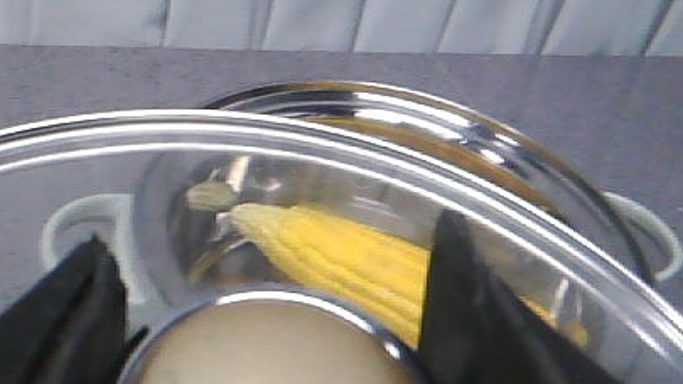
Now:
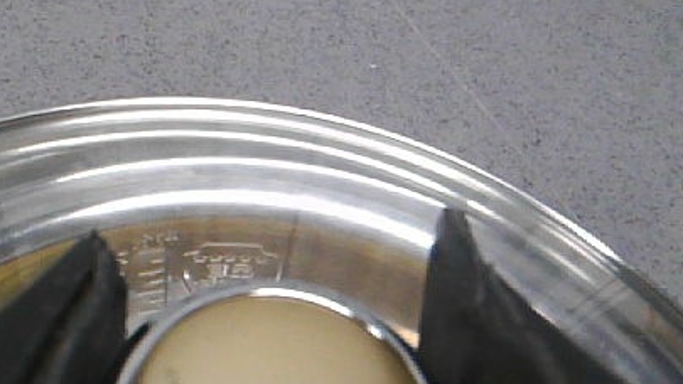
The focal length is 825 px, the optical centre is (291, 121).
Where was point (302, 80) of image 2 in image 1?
hidden
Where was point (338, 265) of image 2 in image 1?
[423, 142]
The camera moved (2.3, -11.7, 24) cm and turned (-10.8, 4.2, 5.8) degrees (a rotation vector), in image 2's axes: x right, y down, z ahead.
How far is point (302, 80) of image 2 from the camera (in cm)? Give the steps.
In image 1: hidden, so can't triangulate
Depth by eye ~ 46.5 cm
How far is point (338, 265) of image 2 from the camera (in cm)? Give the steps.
In image 1: (423, 142)
Lens distortion: small
With the camera's turn undone = (423, 142) rotated by (10.8, -4.2, -5.8) degrees = (356, -25)
Shift in y = -25 - 265 = -290 px
Pixels from centre = -25 - 121 = -146 px
Depth = (focal length * move down - pixels from centre * move ahead) / shift = (825 * (-11.7) - (-146) * 24) / (-290) = (-9652.5 - (-3504)) / (-290) = -6148.5 / (-290) = 21.2 cm
